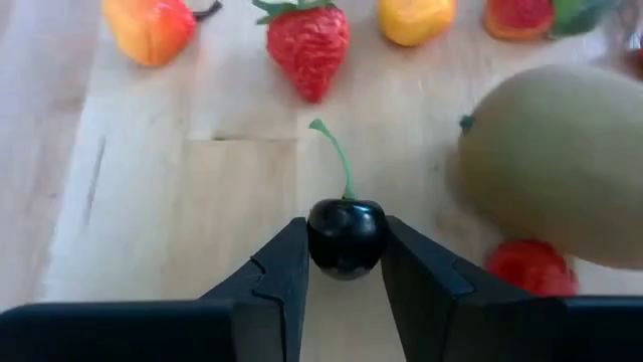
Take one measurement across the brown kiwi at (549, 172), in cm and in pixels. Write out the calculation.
Actual size ≈ 5.1 cm
Edges: (549, 65), (549, 242)
Apparent size = 242 − 65 = 177 px
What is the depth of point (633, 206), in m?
0.081
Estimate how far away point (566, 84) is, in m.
0.088
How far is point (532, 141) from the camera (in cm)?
8.6
